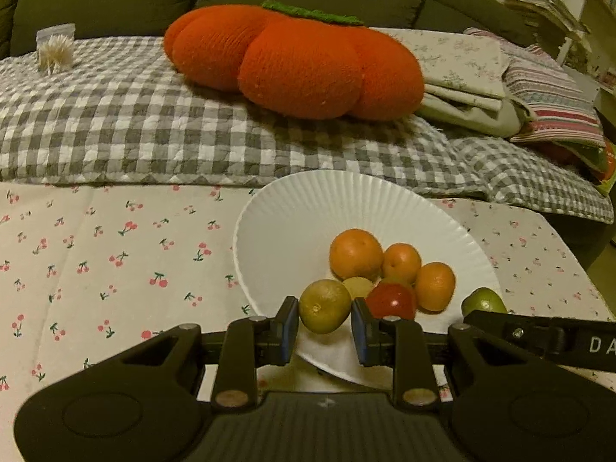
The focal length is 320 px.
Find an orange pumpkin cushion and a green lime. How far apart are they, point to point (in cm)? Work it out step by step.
Orange pumpkin cushion: at (295, 66), depth ≈ 27.7 cm
Green lime: at (325, 300), depth ≈ 14.9 cm
Difference in the image plane ≈ 19.2 cm
Depth difference = 27.7 − 14.9 = 12.8 cm
Total distance = √(difference in the image plane² + depth difference²) = √(19.2² + 12.8²) = 23.1 cm
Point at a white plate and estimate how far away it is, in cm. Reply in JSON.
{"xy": [285, 230], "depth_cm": 24.6}
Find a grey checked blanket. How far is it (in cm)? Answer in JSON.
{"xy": [121, 118], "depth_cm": 26.3}
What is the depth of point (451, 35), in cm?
58.0
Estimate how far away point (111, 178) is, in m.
0.254
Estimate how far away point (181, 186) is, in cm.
28.4
